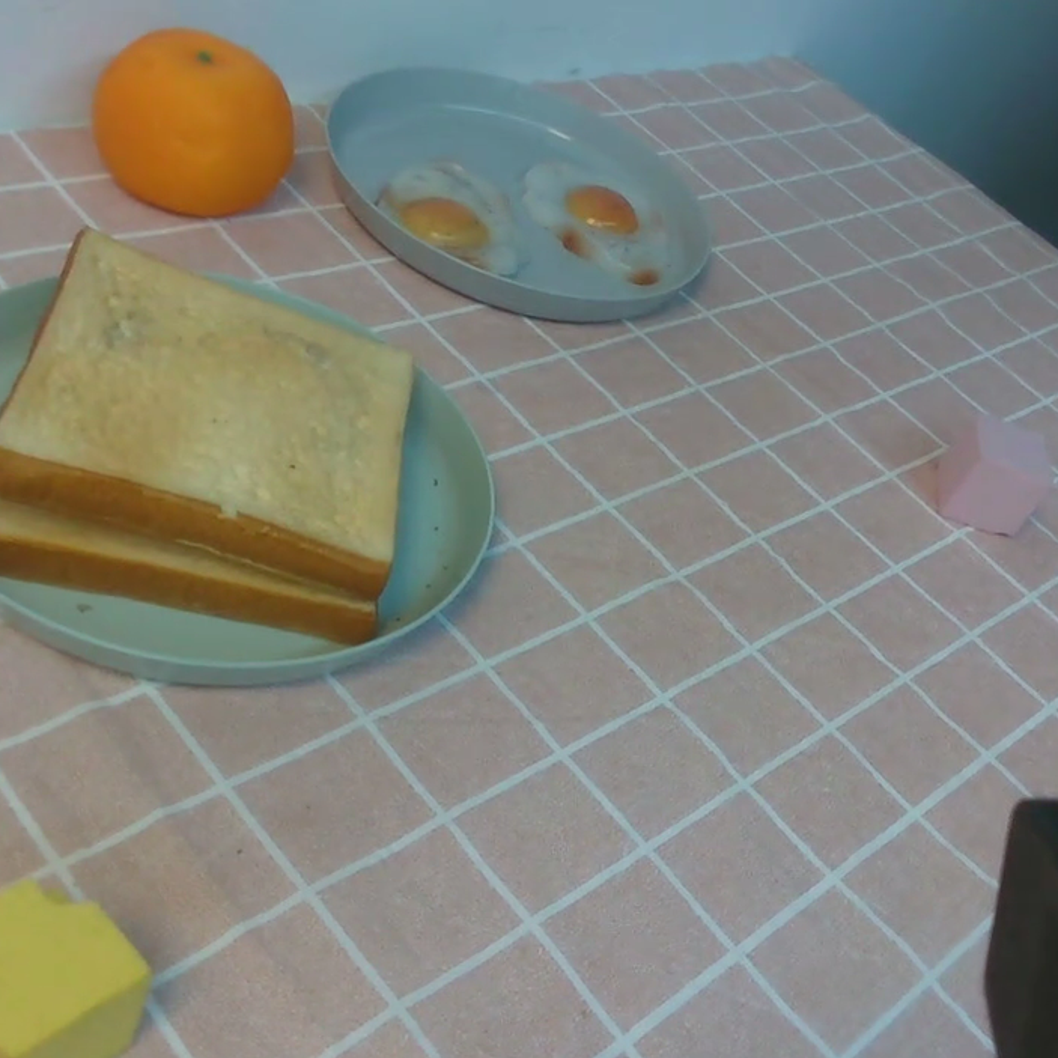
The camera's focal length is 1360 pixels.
Q: What is the depth value of the mint-green plate at pixel (169, 644)?
A: Its depth is about 0.435 m.
Q: How wide must the gripper open to fit around the top toast slice at pixel (202, 419)?
A: Best guess: 0.125 m.
Q: What depth does the camera see the top toast slice at pixel (202, 419) at?
A: It's roughly 0.455 m from the lens.
